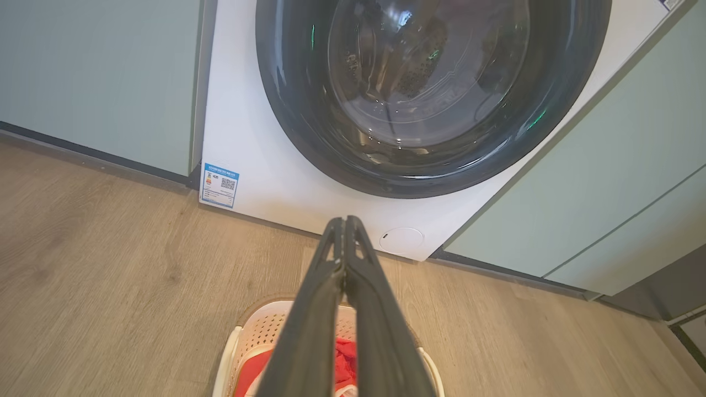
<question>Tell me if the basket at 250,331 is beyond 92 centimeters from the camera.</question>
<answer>No</answer>
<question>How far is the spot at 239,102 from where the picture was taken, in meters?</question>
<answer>About 0.449 meters</answer>
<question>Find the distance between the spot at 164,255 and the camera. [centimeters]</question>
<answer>About 52.2 centimeters</answer>
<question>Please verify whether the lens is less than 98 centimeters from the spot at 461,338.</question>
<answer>Yes</answer>
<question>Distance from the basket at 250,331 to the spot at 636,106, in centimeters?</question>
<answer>About 79.4 centimeters</answer>
